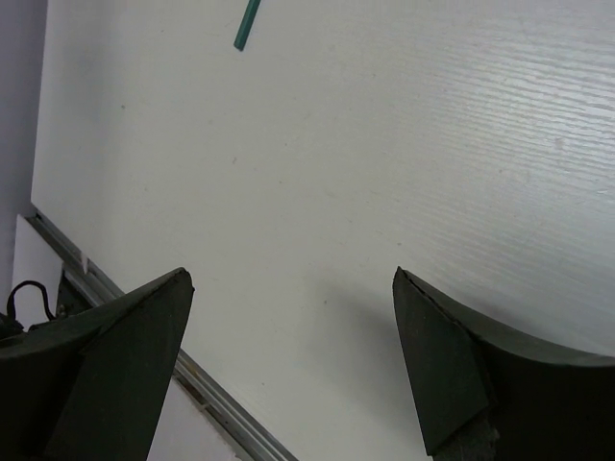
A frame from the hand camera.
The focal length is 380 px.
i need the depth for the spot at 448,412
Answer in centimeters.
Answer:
9.3 centimeters
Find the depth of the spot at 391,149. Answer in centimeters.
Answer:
23.8 centimeters
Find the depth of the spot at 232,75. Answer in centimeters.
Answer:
32.0 centimeters
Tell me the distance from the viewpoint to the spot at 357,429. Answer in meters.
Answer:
0.265 meters
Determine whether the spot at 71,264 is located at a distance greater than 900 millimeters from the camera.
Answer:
No
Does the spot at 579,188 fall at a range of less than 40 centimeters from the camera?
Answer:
Yes
